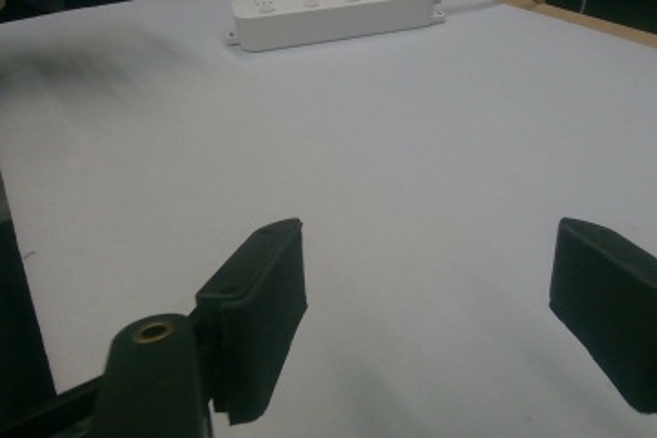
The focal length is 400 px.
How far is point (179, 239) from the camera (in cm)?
20.5
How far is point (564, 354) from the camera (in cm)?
16.0
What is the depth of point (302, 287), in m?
0.09
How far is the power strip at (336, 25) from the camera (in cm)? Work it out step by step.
Physical span ≈ 19.0 cm
Opposite edges: (236, 25), (424, 25)
Span in pixels = 424 - 236 = 188 px
Distance from the camera = focal length · physical span / span in pixels = 400 · 19.0 / 188 = 40.4 cm
